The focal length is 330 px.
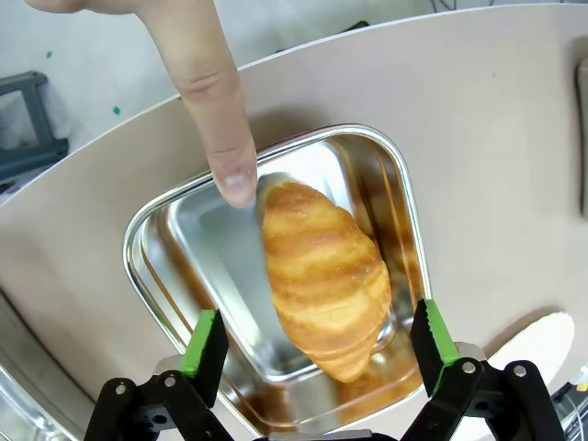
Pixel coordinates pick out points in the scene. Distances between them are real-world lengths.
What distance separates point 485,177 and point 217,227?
185 mm

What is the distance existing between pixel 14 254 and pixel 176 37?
19.1 cm

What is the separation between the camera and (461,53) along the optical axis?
0.173 meters

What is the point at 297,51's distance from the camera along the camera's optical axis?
0.520 feet

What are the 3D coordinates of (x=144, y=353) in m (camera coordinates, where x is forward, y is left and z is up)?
(0.211, 0.107, -0.091)

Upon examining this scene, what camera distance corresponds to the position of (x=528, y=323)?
29.0 cm

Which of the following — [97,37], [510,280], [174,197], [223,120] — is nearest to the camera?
[223,120]

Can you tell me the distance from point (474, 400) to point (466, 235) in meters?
0.163

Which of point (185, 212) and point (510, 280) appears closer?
point (185, 212)

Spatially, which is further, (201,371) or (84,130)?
(84,130)

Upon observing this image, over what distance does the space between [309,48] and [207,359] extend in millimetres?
155

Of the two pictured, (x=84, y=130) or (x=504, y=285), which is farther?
(x=84, y=130)

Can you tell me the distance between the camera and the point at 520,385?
75mm

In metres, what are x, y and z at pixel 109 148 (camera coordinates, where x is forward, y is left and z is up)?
(0.159, 0.100, 0.042)

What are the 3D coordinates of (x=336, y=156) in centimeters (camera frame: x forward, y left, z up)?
(18.1, -2.4, 3.8)

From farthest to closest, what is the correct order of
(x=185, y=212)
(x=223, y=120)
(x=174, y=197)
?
1. (x=185, y=212)
2. (x=174, y=197)
3. (x=223, y=120)

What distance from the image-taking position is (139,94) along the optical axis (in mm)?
892

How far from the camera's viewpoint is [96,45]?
806 millimetres

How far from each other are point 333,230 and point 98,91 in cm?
102.8

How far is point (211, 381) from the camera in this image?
0.112 metres

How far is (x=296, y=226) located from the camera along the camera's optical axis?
0.531 ft

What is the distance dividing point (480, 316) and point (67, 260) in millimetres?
330

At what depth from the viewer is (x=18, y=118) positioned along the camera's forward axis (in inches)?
30.32
